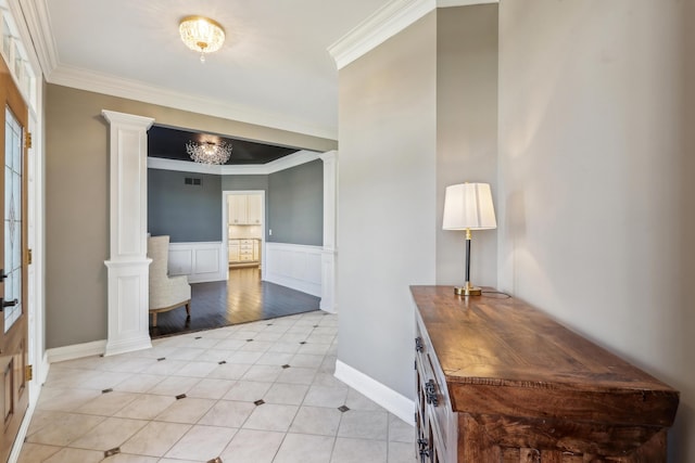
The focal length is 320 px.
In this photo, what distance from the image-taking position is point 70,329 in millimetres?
3141

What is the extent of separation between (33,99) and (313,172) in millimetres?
4033

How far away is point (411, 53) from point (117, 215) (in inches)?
126

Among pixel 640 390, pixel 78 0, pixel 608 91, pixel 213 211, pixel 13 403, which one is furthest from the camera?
pixel 213 211

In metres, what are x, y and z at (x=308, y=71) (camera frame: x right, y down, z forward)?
(-0.37, -1.56, 3.11)

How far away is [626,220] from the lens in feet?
3.03

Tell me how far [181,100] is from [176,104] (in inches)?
3.1

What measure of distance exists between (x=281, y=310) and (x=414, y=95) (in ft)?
12.6

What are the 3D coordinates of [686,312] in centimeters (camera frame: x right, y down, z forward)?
(77, 19, 73)

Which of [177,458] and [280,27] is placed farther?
[280,27]

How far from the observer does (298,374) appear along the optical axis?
9.25 ft

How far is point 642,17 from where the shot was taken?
0.88 m

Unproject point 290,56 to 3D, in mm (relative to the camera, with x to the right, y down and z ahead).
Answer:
(-507, -1555, 2859)

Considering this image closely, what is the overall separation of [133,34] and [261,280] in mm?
5724

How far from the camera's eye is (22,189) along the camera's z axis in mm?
2092

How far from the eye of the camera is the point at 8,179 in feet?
5.79

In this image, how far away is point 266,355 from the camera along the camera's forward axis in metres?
3.24

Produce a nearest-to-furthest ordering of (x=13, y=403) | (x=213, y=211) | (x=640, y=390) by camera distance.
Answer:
(x=640, y=390) → (x=13, y=403) → (x=213, y=211)

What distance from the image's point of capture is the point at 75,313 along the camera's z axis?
3.16m

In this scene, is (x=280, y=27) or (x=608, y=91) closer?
(x=608, y=91)

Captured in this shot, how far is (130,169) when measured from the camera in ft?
11.1

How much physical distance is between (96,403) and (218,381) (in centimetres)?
83
